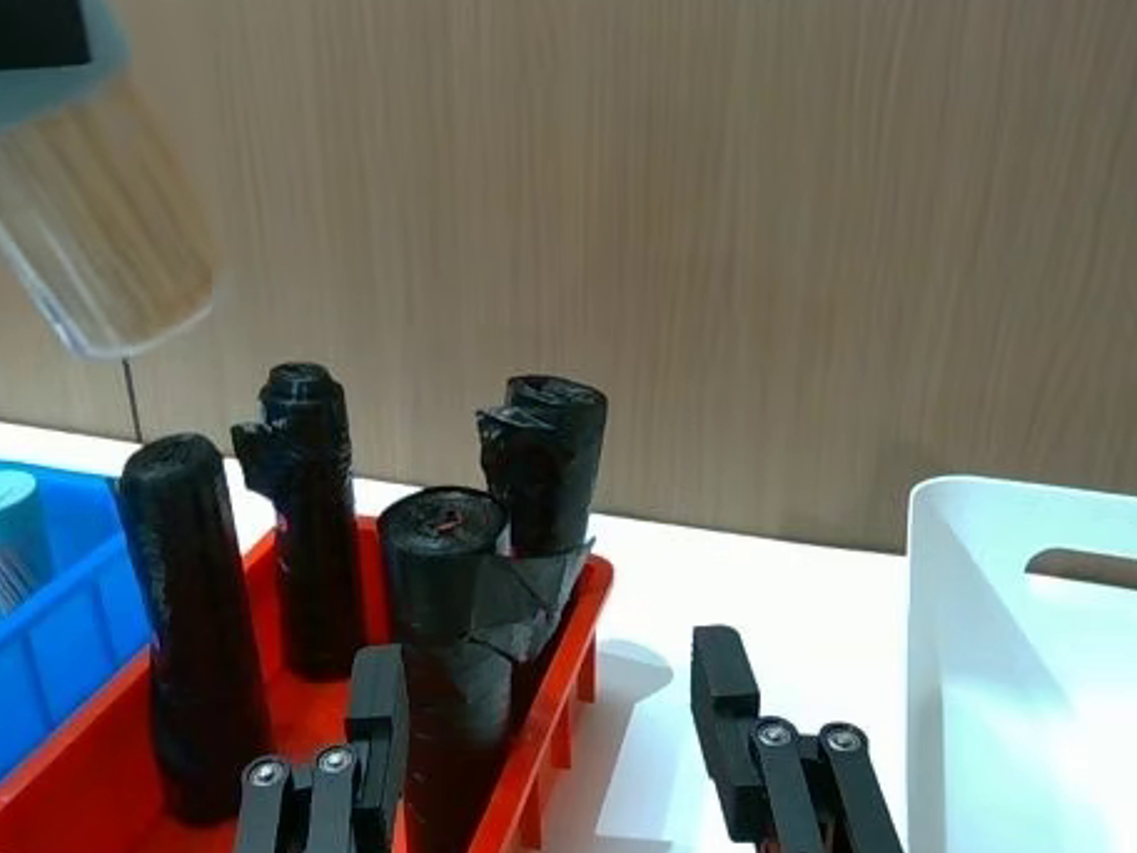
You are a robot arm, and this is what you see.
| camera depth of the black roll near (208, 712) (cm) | 38.7 |
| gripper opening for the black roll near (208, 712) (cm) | 3.6 |
